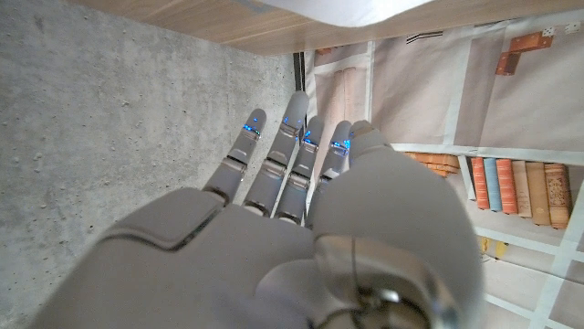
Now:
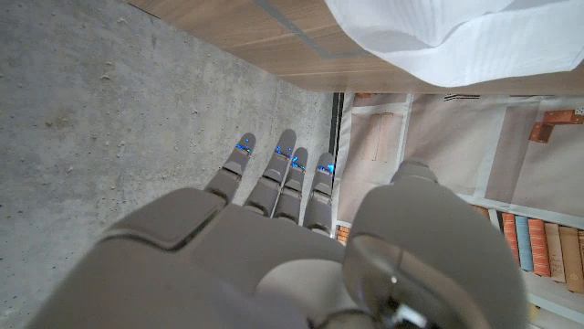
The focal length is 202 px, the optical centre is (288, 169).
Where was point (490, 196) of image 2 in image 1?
[459, 141]
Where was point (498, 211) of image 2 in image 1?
[467, 156]
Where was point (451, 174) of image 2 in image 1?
[419, 125]
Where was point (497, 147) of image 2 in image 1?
[464, 88]
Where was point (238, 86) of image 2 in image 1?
[174, 64]
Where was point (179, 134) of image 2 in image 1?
[112, 132]
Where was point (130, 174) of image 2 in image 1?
[60, 187]
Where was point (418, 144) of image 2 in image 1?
[384, 98]
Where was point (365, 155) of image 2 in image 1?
[333, 119]
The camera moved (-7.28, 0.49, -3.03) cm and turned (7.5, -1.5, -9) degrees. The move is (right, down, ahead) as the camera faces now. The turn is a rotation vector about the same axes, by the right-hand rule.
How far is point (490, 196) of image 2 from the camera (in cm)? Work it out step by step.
Same point in image 1: (459, 141)
Lens distortion: small
Without the rotation = (459, 141) rotated by (-7.5, 1.5, 9) degrees = (468, 195)
Disparity in x = 468 - 490 = -22 px
Pixels from centre = 468 - 288 = 180 px
Depth = (focal length * move right - pixels from centre * move ahead) / disparity = (202 * (-7.28) - 180 * (-3.03)) / (-22) = (-1470.56 - (-545.4)) / (-22) = -925.16 / (-22) = 42.1 cm
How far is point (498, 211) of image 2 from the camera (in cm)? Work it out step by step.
Same point in image 1: (467, 156)
Lens distortion: small
Without the rotation = (467, 156) rotated by (-7.5, 1.5, 9) degrees = (476, 212)
Disparity in x = 476 - 498 = -22 px
Pixels from centre = 476 - 288 = 188 px
Depth = (focal length * move right - pixels from centre * move ahead) / disparity = (202 * (-7.28) - 188 * (-3.03)) / (-22) = (-1470.56 - (-569.64)) / (-22) = -900.92 / (-22) = 41.0 cm
